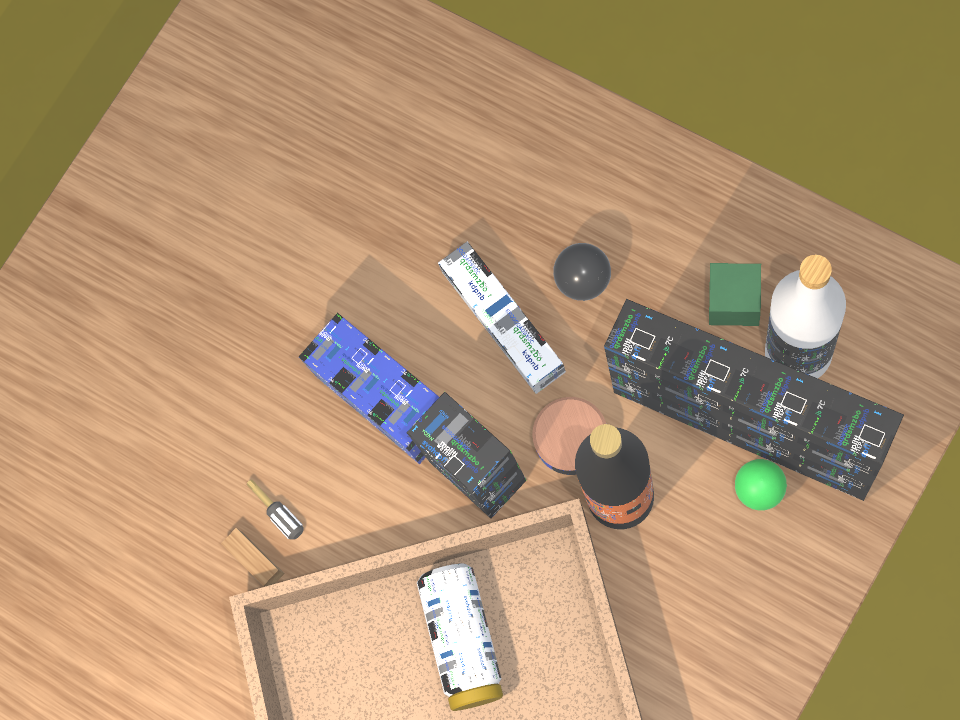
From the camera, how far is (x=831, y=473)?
178.7 centimetres

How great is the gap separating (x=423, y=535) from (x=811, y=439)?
469mm

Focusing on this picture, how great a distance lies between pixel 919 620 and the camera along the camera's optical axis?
2.618 meters

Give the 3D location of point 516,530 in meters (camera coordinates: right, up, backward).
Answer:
(0.040, -0.186, -1.818)

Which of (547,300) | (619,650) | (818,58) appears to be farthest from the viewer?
(818,58)

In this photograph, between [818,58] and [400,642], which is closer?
[400,642]

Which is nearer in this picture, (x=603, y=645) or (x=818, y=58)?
(x=603, y=645)

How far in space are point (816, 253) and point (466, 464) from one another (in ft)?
1.640

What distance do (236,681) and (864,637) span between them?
3.786 feet

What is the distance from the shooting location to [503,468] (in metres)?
1.769

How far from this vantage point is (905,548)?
2.649m

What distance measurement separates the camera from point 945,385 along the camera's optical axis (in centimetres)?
186.5

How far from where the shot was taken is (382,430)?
1883 mm

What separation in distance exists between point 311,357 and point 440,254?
220 mm

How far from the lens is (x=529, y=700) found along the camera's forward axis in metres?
1.831

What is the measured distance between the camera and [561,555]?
1.868 m

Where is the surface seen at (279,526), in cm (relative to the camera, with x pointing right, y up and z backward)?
(-23.0, -19.1, -190.4)
